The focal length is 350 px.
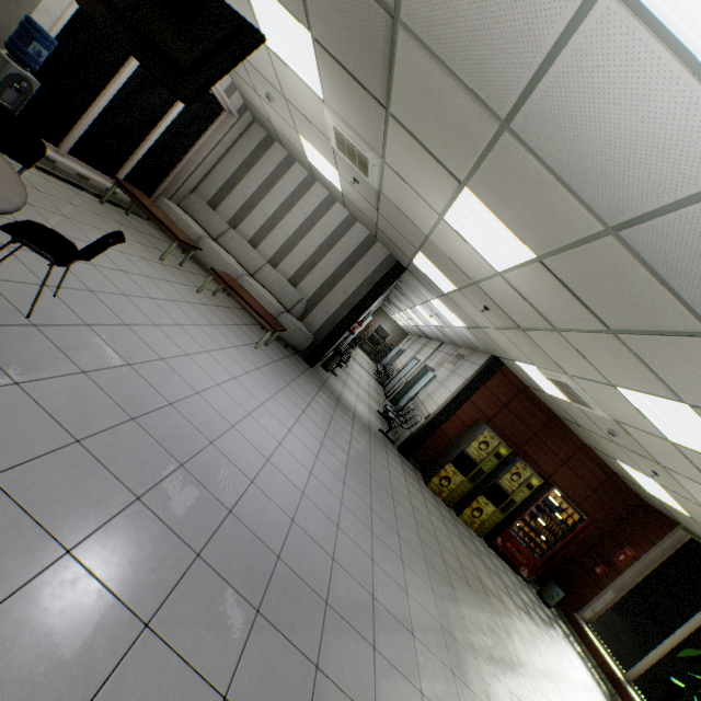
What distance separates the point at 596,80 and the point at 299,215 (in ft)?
24.1

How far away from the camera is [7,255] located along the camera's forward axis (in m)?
2.81

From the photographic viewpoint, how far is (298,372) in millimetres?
7254

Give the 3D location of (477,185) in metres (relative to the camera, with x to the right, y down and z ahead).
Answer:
(1.14, -1.48, 3.16)

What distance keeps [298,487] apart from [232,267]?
18.2 feet

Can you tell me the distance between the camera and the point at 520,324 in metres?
5.22

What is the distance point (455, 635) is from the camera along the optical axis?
146 inches

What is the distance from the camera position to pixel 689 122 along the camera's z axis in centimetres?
150

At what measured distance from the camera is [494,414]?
8461 millimetres

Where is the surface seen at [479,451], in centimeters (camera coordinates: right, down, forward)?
(287, 226, 782)

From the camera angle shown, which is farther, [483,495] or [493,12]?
[483,495]

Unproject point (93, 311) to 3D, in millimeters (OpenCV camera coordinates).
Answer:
(-2435, -369, 3322)

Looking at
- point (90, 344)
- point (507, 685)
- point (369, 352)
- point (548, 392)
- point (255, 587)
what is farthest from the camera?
point (369, 352)

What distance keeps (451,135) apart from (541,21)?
4.06ft

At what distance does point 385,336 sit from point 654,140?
81.8ft

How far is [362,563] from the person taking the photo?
3.44 m

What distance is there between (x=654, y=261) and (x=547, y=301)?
1688 millimetres

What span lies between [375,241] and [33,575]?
7.92 metres

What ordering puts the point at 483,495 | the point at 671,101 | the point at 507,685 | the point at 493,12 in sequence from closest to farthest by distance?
the point at 671,101 → the point at 493,12 → the point at 507,685 → the point at 483,495

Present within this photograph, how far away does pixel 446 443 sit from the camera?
8.57 metres

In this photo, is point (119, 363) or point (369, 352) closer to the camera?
point (119, 363)

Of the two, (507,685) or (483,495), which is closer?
(507,685)

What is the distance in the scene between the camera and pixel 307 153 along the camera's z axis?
6.92 meters
